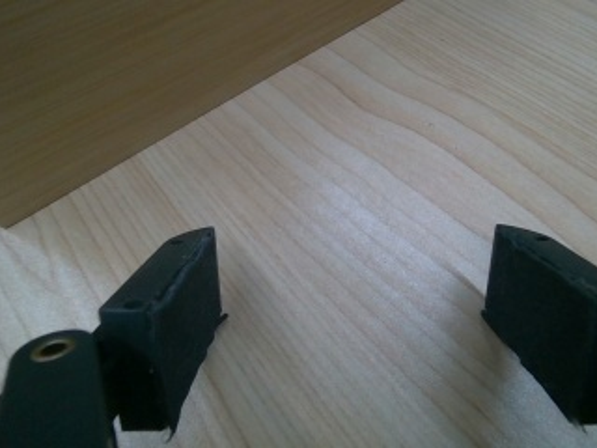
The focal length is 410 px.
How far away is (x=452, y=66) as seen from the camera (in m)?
0.147

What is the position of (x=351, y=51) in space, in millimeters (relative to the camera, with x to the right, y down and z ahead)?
(20, -66, 153)

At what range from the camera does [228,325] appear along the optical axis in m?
0.103

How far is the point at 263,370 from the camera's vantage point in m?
0.097

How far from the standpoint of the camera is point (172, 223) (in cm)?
11.9

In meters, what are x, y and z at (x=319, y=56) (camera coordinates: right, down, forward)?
(0.008, -0.063, 0.152)

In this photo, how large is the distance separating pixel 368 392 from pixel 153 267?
56 millimetres

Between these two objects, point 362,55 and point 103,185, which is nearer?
point 103,185

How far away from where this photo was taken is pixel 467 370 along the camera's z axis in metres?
0.094

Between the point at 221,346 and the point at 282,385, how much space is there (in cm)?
1.8

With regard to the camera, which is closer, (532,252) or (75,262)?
(532,252)

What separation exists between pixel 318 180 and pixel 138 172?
0.056 m

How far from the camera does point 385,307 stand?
10.3 centimetres

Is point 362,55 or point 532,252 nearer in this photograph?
point 532,252

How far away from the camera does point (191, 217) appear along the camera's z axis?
11.9 cm

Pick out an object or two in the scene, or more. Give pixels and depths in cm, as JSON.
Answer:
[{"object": "box wall", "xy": [94, 84], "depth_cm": 11.0}]

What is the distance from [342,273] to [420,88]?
0.252ft

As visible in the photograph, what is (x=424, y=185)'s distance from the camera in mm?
121
